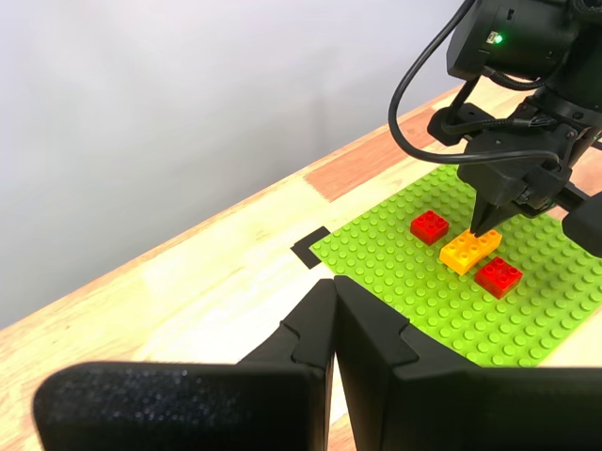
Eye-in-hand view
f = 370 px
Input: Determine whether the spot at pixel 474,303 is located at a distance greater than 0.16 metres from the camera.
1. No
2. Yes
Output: 2
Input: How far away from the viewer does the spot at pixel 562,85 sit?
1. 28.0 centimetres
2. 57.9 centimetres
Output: 1
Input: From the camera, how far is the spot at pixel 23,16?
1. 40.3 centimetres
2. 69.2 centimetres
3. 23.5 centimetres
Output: 2
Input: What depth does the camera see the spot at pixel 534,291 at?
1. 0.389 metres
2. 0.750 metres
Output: 1
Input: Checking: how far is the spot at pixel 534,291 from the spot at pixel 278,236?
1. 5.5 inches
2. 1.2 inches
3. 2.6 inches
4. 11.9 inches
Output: 4
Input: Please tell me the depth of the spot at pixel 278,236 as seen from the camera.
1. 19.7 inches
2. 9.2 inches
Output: 1
